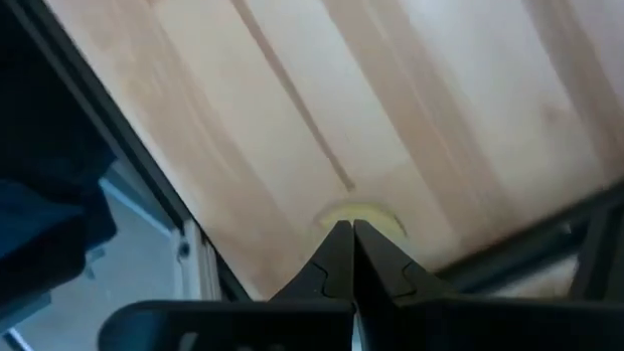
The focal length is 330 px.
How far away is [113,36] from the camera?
0.630ft

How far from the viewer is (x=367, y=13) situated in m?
0.179

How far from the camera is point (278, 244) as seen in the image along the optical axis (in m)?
0.216

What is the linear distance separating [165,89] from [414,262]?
7.19 inches

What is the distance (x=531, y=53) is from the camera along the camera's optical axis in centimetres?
17.8

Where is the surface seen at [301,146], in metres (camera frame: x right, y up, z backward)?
(-0.006, 0.018, -0.200)

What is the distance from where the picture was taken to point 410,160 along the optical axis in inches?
7.73

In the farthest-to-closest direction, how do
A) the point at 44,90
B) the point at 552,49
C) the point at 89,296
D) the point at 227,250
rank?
the point at 89,296 > the point at 44,90 > the point at 227,250 > the point at 552,49

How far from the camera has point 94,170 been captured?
1.456 feet

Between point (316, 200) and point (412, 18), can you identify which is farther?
point (316, 200)

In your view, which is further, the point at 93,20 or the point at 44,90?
the point at 44,90

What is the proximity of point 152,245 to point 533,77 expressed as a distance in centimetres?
103.0

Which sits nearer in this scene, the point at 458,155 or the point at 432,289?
the point at 432,289

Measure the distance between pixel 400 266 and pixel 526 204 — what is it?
167 mm

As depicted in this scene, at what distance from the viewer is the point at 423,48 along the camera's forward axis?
0.181 meters

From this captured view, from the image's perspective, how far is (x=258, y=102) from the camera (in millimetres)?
195

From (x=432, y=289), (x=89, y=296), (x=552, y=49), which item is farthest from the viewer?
(x=89, y=296)

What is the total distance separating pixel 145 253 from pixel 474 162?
1024mm

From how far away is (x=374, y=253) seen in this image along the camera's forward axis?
0.252 ft

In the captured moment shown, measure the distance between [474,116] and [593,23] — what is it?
74 mm

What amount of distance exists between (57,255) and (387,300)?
1.933 feet

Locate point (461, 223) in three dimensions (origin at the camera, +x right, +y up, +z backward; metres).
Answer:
(0.094, -0.030, -0.202)

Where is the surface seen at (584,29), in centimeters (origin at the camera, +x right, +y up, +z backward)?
(14.6, 7.8, -17.3)
